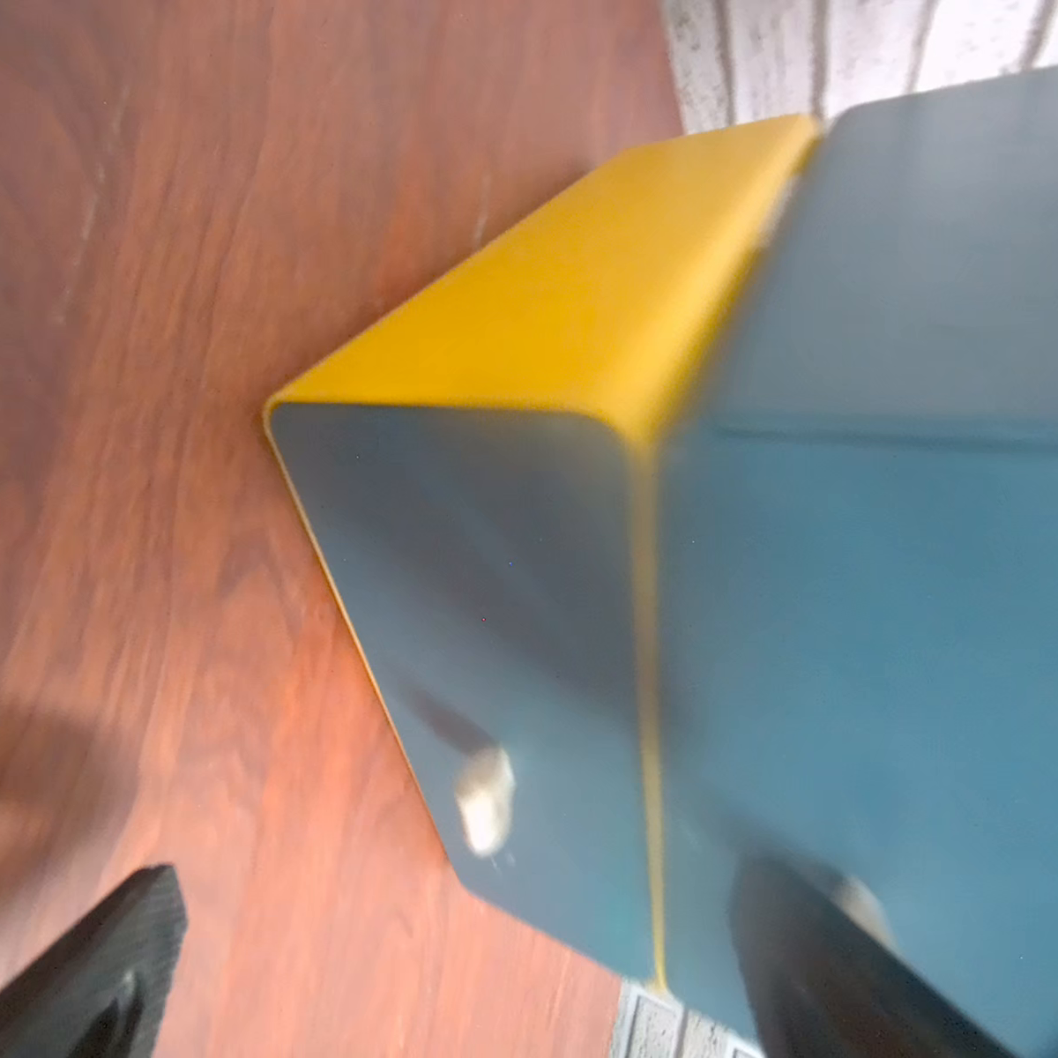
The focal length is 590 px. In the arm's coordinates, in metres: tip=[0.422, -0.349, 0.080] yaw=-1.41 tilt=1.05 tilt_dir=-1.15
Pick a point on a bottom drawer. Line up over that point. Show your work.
Bottom drawer: at (481, 595)
Spot straight below the gripper: (228, 769)
Error right in the image: about 0.021 m
Error up in the image: about 0.037 m
Image right, in the arm's axes = (cos(yaw), sin(yaw)) = (cos(-1.41), sin(-1.41)) = (0.160, -0.987)
Image up, in the arm's axes = (-sin(yaw), cos(yaw)) = (0.987, 0.160)
Move = error right * image right + error up * image up = 0.021 * (0.160, -0.987) + 0.037 * (0.987, 0.160) = (0.040, -0.015) m
New position = tip + move = (0.422, -0.349) + (0.040, -0.015) = (0.462, -0.364) m
Length of the move = sqrt(0.040^2 + (-0.015)^2) = 0.043 m
Lined up already (within 0.02 m)? 0.043 >= 0.02, so no
